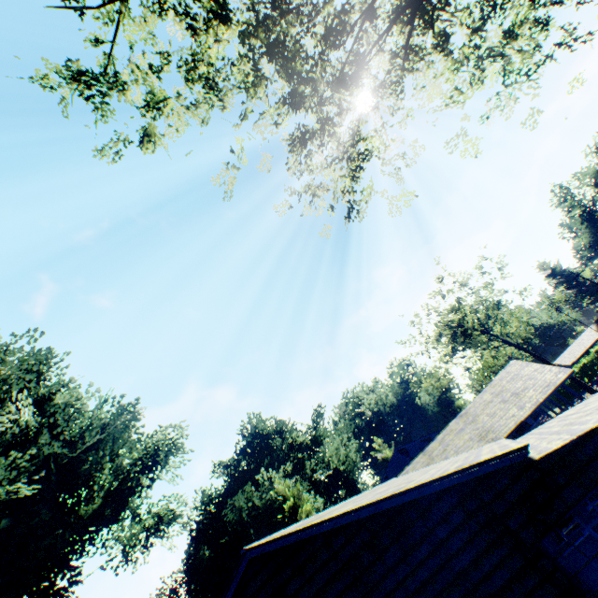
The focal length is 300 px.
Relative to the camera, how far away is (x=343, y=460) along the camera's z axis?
41.6m

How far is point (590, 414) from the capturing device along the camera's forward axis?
692cm

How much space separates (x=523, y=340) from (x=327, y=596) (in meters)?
48.9

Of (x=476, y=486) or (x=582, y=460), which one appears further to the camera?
(x=476, y=486)

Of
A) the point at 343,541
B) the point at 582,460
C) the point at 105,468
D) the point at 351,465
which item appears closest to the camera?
the point at 582,460

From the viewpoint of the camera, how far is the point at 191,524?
43.1 meters

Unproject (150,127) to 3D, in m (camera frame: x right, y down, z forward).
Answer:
(-5.46, -6.33, 11.03)

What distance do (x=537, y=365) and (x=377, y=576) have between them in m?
14.6

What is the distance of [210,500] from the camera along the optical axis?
45.3m

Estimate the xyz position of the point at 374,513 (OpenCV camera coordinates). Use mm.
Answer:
(1699, 4844, 6754)

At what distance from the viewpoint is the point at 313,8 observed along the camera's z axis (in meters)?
9.65

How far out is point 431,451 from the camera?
722 inches

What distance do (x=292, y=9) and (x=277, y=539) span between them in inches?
588

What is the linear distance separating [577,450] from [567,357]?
81.8 m

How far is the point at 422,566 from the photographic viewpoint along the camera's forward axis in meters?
6.02

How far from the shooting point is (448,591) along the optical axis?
5695 millimetres

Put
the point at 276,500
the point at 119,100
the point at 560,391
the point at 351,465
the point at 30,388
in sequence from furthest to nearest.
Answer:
the point at 560,391, the point at 351,465, the point at 276,500, the point at 30,388, the point at 119,100

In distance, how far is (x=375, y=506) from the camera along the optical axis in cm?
634

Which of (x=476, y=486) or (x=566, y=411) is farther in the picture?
(x=566, y=411)

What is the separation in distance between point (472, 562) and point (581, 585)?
177 cm

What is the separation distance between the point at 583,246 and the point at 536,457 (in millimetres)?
101044

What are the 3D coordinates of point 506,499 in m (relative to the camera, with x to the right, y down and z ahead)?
(3.76, 3.62, 5.40)

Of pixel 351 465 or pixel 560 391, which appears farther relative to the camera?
pixel 560 391
